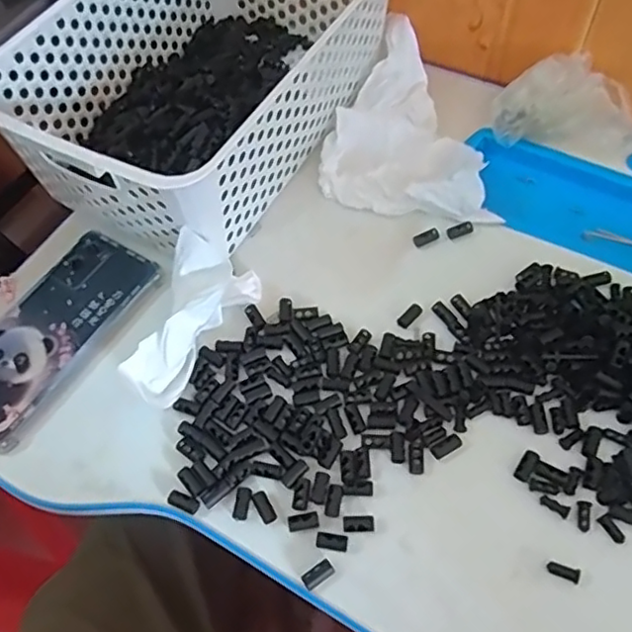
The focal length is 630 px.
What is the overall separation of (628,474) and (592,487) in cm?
2.3

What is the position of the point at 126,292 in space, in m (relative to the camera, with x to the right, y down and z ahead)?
(-0.138, -0.017, 0.453)

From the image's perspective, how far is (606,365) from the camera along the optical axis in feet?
1.295

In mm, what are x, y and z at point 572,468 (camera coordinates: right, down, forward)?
(153, 91, 380)

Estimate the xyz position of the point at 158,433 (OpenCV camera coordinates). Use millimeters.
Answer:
(-101, 76, 403)

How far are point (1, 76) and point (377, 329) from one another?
1.078 feet

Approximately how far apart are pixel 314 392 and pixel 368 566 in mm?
110

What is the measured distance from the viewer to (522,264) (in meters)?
0.458

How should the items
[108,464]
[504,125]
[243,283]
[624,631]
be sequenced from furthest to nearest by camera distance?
[504,125]
[243,283]
[108,464]
[624,631]

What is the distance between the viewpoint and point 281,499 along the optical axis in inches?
14.86

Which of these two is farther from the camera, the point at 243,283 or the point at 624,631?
the point at 243,283

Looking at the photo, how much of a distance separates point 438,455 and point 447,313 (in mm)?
103

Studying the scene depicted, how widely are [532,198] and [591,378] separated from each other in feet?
0.601

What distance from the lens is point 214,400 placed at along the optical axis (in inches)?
16.15

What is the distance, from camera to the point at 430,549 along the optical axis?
363 mm

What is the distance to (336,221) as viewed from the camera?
1.619ft

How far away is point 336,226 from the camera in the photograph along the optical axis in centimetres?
49.1

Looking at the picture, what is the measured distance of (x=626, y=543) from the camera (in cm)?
35.9

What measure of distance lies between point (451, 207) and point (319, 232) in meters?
0.102

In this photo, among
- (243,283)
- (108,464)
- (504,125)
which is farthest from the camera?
(504,125)

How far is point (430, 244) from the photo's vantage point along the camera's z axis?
18.73 inches

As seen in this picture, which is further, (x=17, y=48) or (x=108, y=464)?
(x=17, y=48)

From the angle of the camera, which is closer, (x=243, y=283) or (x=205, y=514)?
(x=205, y=514)
